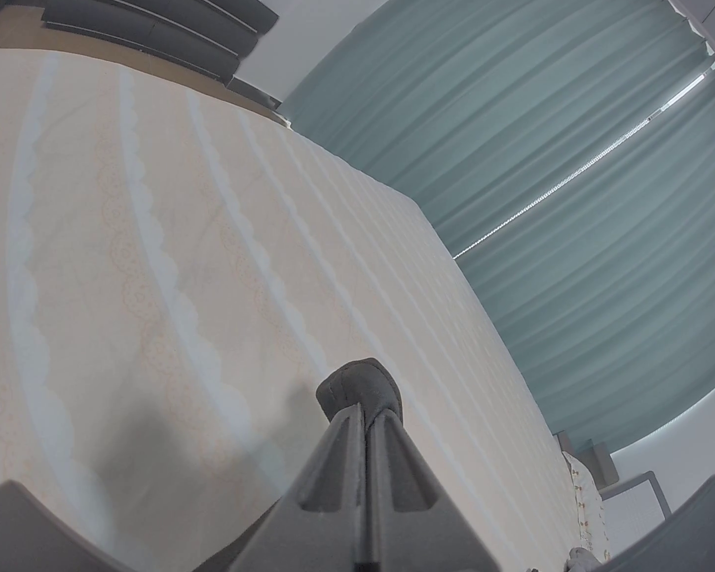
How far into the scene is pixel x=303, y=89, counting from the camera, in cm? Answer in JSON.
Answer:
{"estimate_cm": 159.1}
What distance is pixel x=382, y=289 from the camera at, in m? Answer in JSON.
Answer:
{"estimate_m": 0.332}
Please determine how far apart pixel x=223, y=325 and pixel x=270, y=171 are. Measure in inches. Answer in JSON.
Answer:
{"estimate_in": 8.2}
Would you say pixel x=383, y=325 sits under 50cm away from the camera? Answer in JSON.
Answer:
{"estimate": true}
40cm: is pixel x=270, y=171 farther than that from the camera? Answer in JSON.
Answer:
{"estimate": false}
